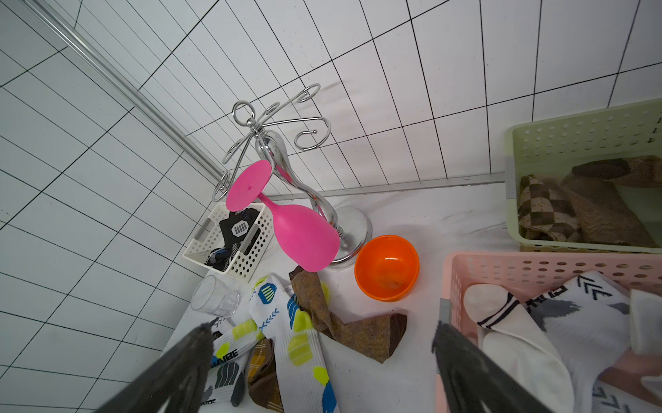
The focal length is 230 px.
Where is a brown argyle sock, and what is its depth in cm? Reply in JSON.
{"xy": [263, 382], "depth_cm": 40.4}
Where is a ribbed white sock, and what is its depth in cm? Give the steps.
Position in the image: (283, 321)
Edges: (274, 354), (318, 339)
Size in the image = sqrt((318 - 274)**2 + (354 - 339)**2) = 46 px
Real size ~ 8.7 cm
Distance = focal length * real size / size in the image = 230 * 8.7 / 46 = 43.5 cm
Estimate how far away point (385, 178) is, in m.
0.593
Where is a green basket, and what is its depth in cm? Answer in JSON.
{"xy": [545, 147], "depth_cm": 38.4}
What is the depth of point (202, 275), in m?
0.831
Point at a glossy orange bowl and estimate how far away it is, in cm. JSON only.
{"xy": [387, 267], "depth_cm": 43.3}
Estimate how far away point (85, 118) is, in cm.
60.1
